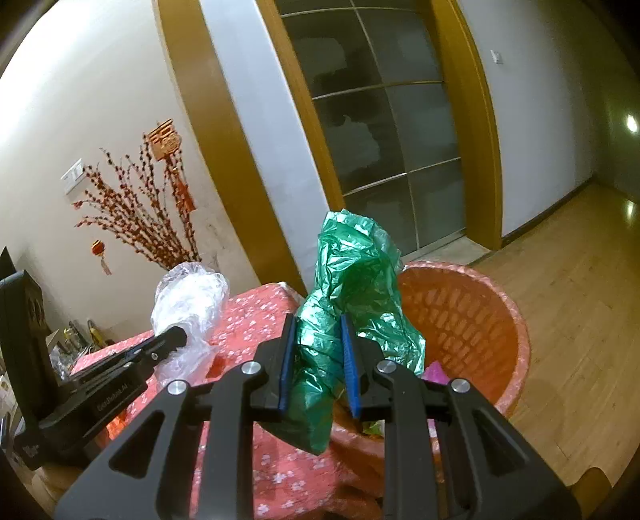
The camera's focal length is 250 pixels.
At what distance from the camera does the orange bin at (472, 316) appear?
30.8 cm
Quick one: the surface at (166, 82) or the green bag at (352, 280), which is farther out from the camera?
the surface at (166, 82)
Say which is more distant from the camera: the surface at (357, 441) or the surface at (294, 101).
the surface at (294, 101)
From the camera's point of view, which is nearer: the surface at (323, 213) or the surface at (243, 179)?
the surface at (243, 179)
Find the depth of the surface at (420, 281).
35.7 cm
i need the depth for the surface at (509, 145)
99.6 cm
how far apart the surface at (509, 145) and the green bag at (352, 280)
156.7 cm
